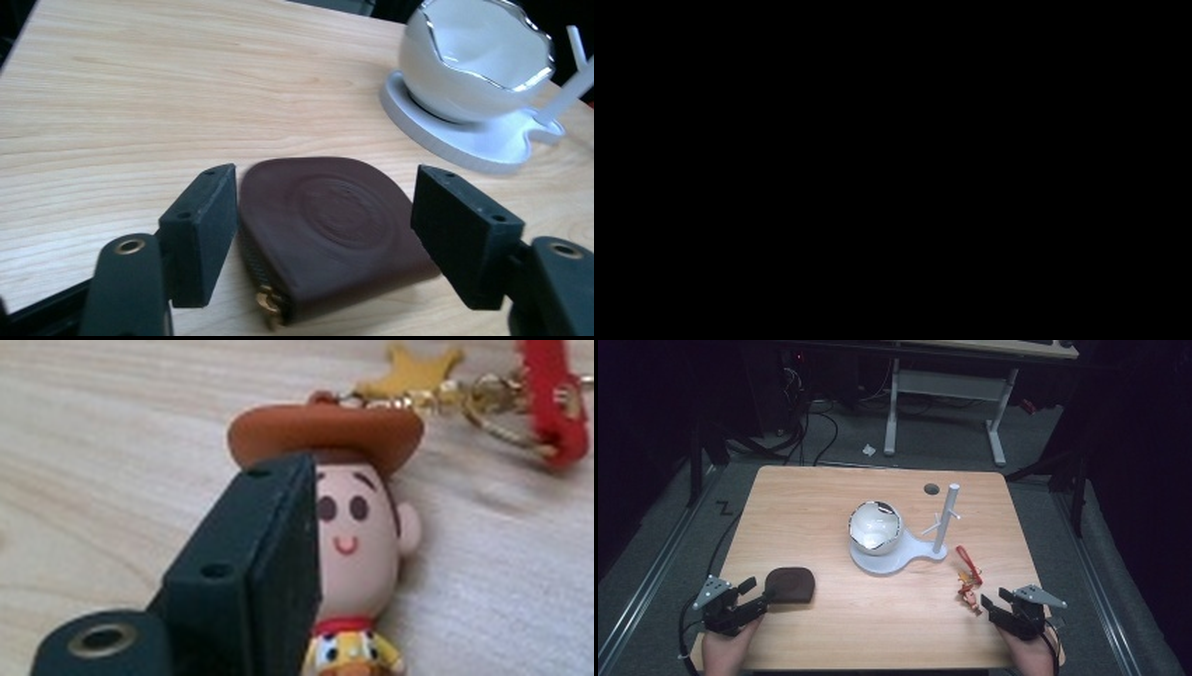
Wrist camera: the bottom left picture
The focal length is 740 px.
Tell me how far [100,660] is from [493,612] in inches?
3.83

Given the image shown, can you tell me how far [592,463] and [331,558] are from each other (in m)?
0.067

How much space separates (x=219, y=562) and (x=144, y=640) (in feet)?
0.035

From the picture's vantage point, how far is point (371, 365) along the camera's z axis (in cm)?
19.4

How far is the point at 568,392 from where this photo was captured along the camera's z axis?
0.153 m

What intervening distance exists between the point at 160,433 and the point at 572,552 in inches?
4.22

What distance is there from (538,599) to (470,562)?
1.7 centimetres

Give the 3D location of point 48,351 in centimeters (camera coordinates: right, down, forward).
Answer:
(-6.9, -4.5, 22.5)

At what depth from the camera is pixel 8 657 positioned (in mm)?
170

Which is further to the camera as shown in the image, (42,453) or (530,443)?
(42,453)

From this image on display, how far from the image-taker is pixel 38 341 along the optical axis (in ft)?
0.750

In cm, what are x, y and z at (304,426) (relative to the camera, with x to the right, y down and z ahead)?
(0.2, -1.6, 14.4)

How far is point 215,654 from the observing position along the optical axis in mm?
76

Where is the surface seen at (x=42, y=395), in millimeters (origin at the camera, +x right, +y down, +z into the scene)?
(-67, -31, 215)

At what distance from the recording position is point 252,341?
20.9 centimetres

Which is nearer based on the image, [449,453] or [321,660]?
[321,660]

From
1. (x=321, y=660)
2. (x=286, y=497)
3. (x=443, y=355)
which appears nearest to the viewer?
(x=286, y=497)

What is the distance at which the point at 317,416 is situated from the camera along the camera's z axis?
144mm

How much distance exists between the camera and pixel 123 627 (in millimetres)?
74

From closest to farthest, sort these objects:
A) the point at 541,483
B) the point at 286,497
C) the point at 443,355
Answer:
the point at 286,497 → the point at 541,483 → the point at 443,355

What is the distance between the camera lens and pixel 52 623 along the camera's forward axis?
17.3 centimetres
